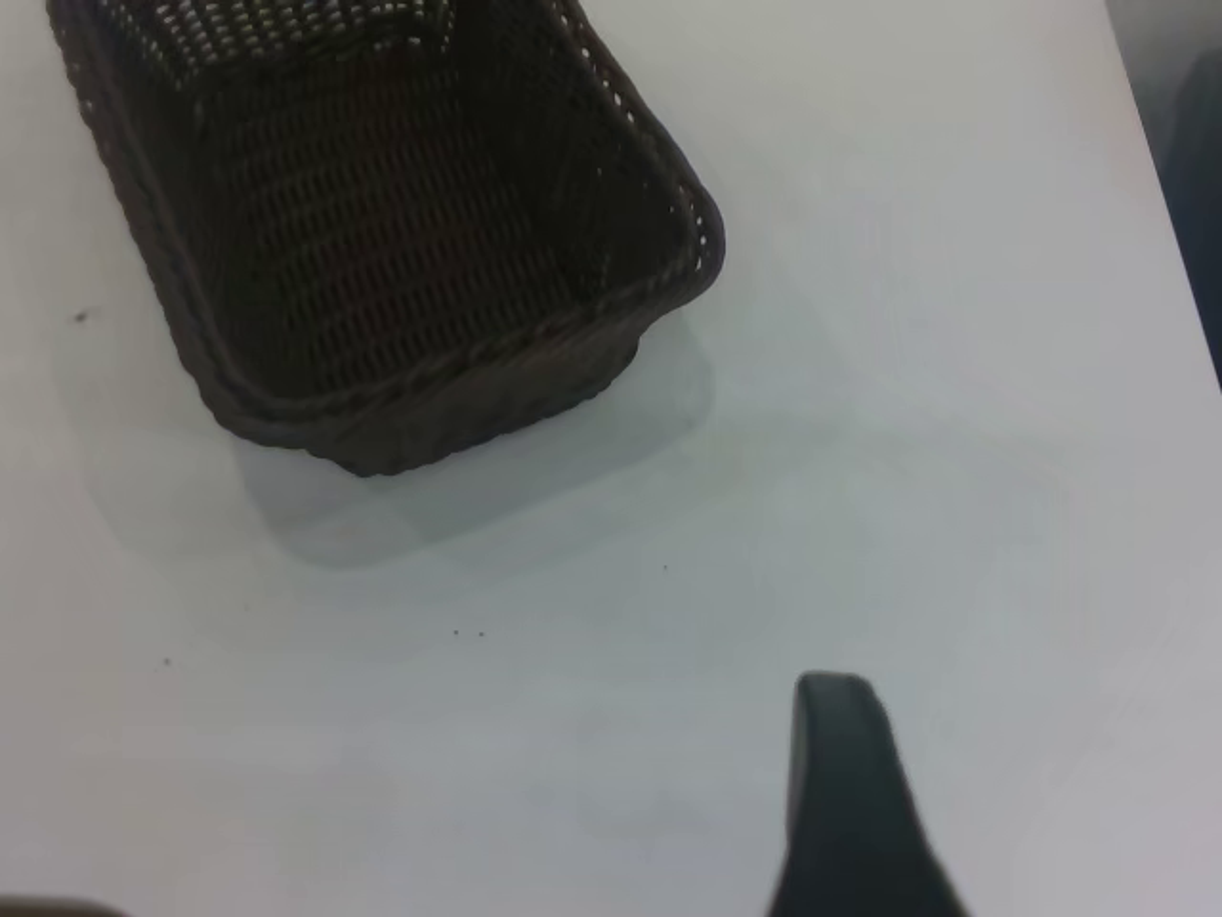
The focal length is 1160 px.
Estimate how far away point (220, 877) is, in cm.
40.2
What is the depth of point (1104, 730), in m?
0.449
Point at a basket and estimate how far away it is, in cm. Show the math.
Location: (384, 432)
Edge pixels: (147, 270), (627, 76)
Size in pixels = √((627 - 147)² + (270 - 76)²) = 518 px
Physical size ≈ 19.5 cm
Distance = focal length × physical size / size in pixels = 1160 × 19.5 / 518 = 43.7 cm
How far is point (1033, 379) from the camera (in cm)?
53.3
